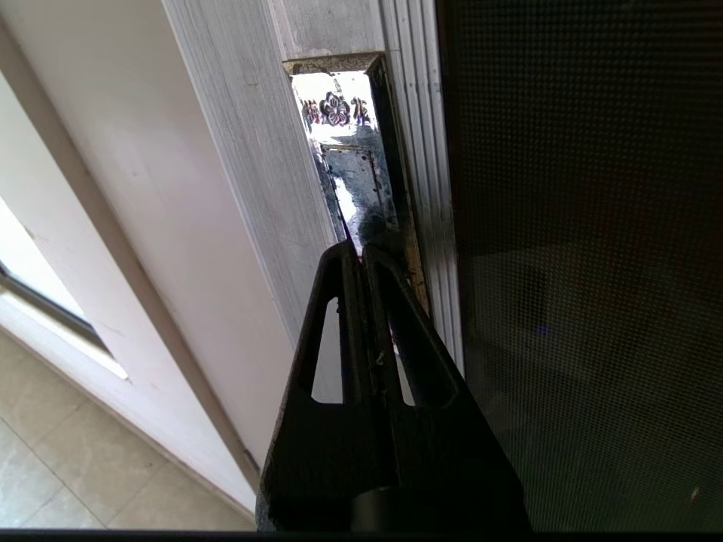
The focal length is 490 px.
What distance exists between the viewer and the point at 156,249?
2.316 feet

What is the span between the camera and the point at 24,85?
60.5cm

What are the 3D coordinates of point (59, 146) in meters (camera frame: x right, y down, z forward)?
(-0.430, -0.178, 0.657)

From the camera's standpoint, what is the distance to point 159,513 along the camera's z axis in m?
1.504

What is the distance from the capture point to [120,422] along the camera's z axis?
1.801m

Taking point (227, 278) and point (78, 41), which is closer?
point (78, 41)

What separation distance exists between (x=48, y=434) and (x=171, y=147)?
184.2 centimetres

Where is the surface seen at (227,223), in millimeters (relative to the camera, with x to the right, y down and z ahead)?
(-151, -54, 539)

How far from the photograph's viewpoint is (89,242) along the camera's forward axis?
0.775 metres

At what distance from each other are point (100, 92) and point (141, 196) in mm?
143

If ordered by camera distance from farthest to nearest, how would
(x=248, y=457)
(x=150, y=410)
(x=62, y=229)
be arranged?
(x=150, y=410) > (x=248, y=457) > (x=62, y=229)

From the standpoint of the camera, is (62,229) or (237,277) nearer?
(237,277)

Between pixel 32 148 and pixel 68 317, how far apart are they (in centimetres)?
102.8

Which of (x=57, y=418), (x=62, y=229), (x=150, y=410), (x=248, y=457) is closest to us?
(x=62, y=229)

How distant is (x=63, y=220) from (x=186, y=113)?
0.476m

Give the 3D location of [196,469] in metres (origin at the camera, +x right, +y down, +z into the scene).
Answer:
(-0.521, 0.623, 1.496)

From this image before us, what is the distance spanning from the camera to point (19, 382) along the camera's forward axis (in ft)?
6.814

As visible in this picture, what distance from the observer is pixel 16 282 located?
1777 mm

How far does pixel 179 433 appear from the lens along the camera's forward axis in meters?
1.304

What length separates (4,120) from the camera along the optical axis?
67.5 centimetres

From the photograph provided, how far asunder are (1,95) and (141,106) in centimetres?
29.5

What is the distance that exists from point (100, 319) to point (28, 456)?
116.3 centimetres

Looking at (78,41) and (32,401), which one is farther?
(32,401)
